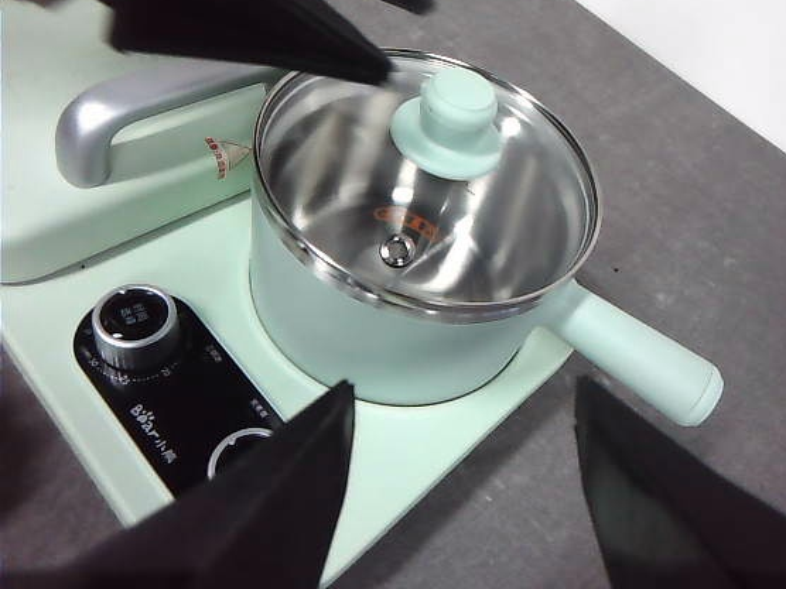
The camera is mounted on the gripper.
the mint-green knob breadth ... 4.3 centimeters
depth to the mint-green knob ... 26.0 centimeters
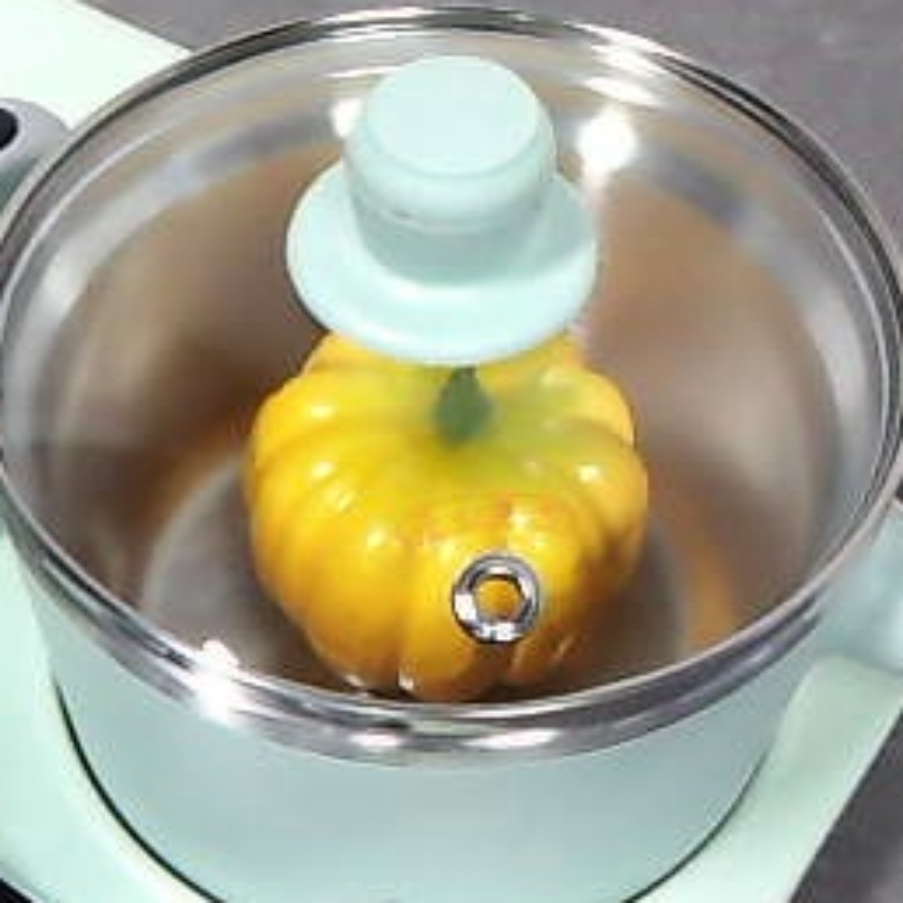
depth to the mint-green knob ... 23.5 centimeters
